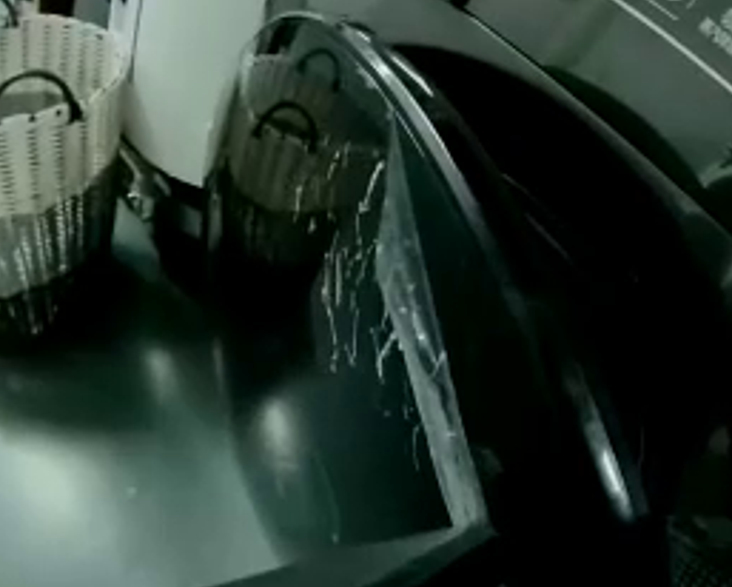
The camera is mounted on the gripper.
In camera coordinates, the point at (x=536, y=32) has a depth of sixteen centimetres.
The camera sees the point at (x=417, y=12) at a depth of twenty-one centimetres.
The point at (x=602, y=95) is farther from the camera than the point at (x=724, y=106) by four centimetres.
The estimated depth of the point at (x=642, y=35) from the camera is thirteen centimetres.
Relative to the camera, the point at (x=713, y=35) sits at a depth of eleven centimetres.
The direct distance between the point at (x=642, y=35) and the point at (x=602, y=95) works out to three centimetres.
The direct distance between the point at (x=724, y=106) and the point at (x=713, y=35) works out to three centimetres.
